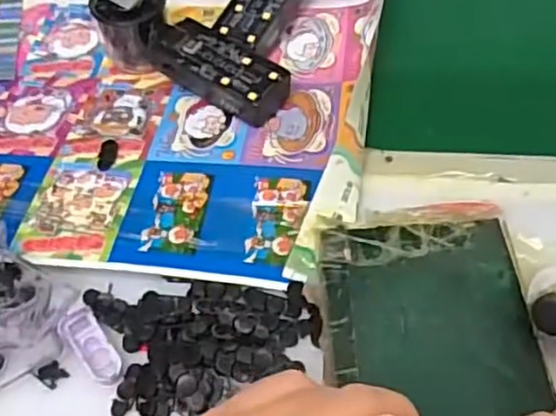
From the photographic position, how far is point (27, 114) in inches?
20.15

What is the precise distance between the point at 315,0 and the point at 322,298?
0.305m

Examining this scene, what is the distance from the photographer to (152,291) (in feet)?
1.303

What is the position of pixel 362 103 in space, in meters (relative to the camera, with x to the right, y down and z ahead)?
(0.060, -0.073, 0.462)

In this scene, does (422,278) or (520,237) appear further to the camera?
(520,237)

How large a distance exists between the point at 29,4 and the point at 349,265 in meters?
0.404

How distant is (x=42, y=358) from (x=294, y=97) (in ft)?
0.845

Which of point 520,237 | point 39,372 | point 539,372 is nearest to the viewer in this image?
point 539,372

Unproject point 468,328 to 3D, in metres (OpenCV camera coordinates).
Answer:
(0.101, 0.064, 0.348)

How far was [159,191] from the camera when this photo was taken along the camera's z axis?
17.43 inches

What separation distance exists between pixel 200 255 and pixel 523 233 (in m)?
0.202

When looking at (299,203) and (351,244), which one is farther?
(299,203)

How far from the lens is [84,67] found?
0.547 metres

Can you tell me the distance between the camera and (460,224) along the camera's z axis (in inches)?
15.37

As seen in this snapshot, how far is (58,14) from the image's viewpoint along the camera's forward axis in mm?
589

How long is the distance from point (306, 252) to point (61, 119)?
22.7 cm

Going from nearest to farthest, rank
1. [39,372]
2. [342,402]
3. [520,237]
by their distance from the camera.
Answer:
[342,402] < [39,372] < [520,237]

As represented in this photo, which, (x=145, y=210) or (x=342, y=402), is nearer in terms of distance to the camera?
(x=342, y=402)

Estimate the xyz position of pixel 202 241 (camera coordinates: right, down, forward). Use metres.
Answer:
(-0.046, 0.021, 0.412)

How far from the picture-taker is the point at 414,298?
362 millimetres

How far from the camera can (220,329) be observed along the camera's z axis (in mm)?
369

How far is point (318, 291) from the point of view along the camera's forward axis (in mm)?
370

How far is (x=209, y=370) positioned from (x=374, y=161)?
0.187 metres
